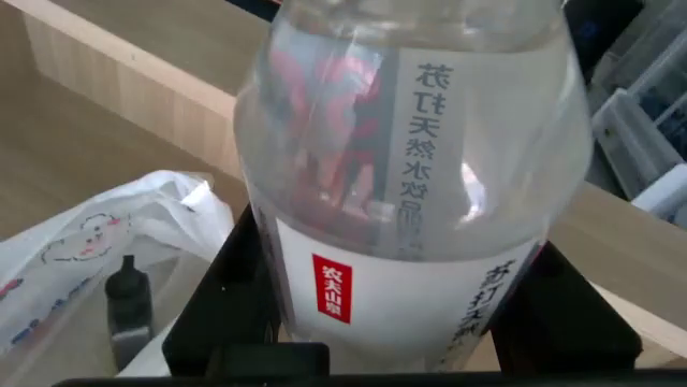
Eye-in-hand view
| viewer distance to the spot at pixel x=150, y=162 | 574 mm |
| the spot at pixel x=151, y=277 camera distance | 420 mm |
| relative depth the spot at pixel x=28, y=28 wrt the spot at pixel x=156, y=288 | 167 mm |
